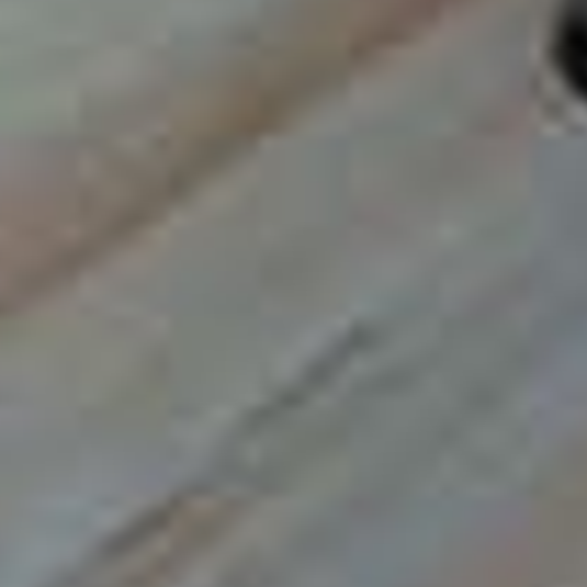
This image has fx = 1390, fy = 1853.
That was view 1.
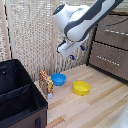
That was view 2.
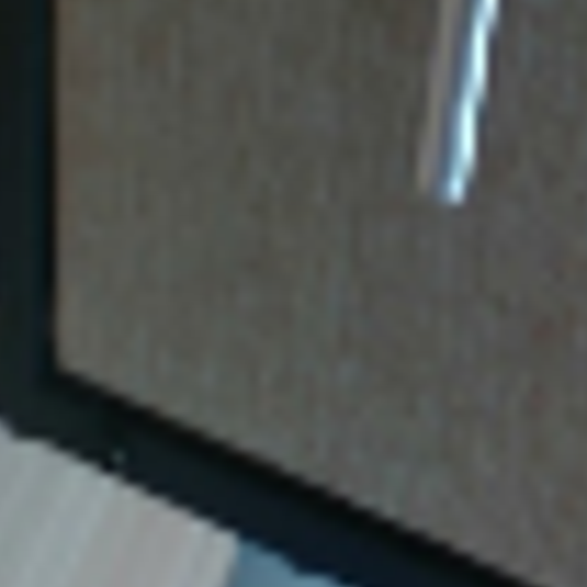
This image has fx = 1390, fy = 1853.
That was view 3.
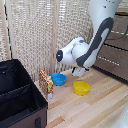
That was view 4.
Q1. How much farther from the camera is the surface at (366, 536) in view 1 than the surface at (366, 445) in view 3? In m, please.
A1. 0.202 m

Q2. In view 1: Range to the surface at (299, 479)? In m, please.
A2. 0.494 m

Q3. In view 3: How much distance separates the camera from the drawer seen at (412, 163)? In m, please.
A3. 0.300 m

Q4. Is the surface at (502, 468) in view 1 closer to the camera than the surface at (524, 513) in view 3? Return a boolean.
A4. False

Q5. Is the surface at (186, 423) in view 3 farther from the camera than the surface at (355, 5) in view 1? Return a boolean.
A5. False

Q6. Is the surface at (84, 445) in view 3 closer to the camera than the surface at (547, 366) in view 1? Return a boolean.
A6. True

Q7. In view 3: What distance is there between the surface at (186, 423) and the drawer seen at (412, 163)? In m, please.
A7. 0.085 m

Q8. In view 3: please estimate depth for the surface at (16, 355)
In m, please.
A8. 0.354 m

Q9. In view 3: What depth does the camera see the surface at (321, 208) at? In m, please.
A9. 0.312 m

